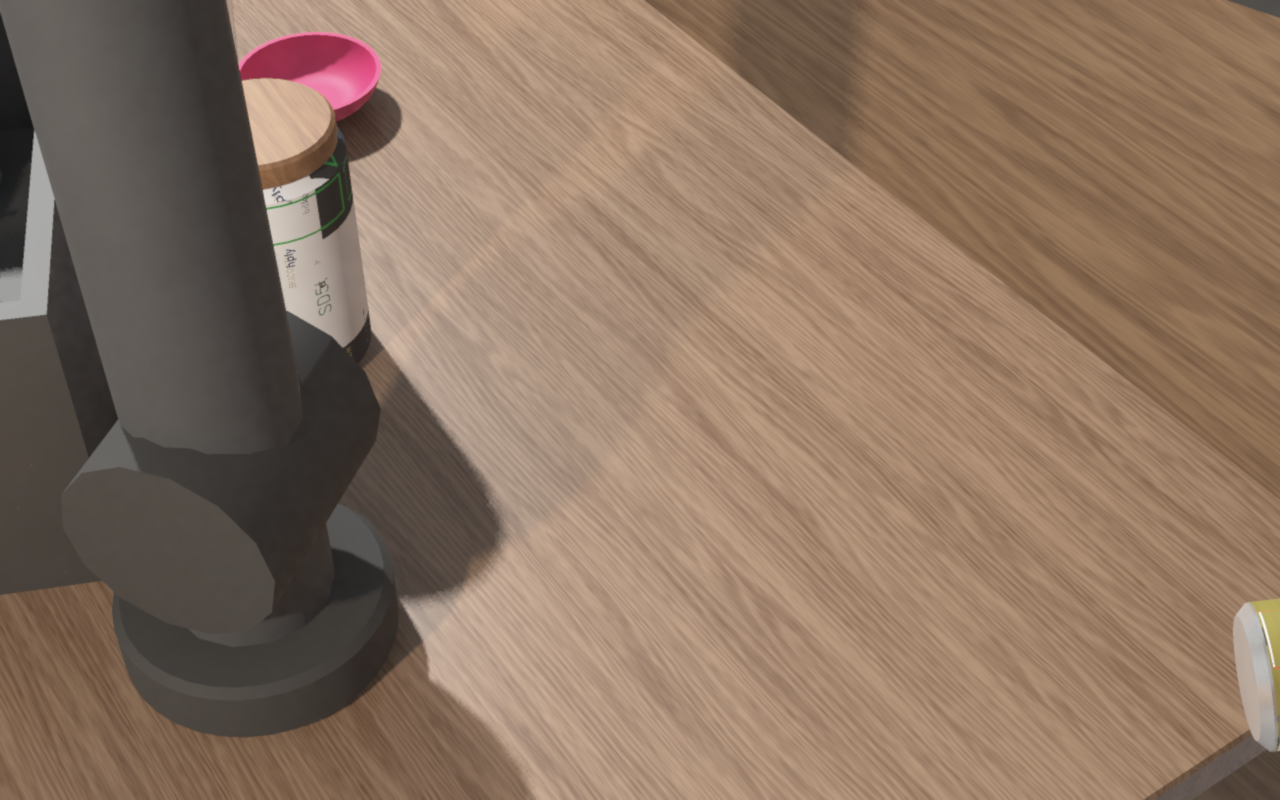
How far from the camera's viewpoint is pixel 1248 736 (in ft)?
2.775

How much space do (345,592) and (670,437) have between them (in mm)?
206

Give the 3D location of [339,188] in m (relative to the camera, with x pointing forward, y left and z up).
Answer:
(0.939, 0.151, 0.106)

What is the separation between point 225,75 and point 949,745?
1.413 ft

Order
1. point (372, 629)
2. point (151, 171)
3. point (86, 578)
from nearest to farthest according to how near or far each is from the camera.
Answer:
point (151, 171) < point (372, 629) < point (86, 578)

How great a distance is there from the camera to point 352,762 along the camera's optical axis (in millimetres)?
835

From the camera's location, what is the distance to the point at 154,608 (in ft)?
2.647

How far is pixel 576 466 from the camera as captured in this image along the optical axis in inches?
38.10

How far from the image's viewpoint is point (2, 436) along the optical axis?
837mm

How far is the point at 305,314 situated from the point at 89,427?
140 mm

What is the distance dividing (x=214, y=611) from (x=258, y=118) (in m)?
0.267

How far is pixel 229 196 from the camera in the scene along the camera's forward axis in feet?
2.253

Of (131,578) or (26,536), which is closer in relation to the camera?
(131,578)

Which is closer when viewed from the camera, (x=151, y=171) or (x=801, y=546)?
(x=151, y=171)

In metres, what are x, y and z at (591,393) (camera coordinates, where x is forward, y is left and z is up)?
(1.007, 0.026, 0.003)

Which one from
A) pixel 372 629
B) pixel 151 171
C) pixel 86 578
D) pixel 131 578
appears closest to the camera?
pixel 151 171

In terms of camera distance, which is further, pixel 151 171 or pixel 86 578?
pixel 86 578

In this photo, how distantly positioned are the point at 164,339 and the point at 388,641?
217 millimetres

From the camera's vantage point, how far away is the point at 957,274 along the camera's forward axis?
1078 millimetres

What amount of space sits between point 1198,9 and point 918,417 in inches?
10.01

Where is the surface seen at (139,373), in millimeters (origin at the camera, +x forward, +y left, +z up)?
(727, 194, 10)

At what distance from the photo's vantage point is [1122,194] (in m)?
0.957

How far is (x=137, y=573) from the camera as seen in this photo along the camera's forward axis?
2.601 ft
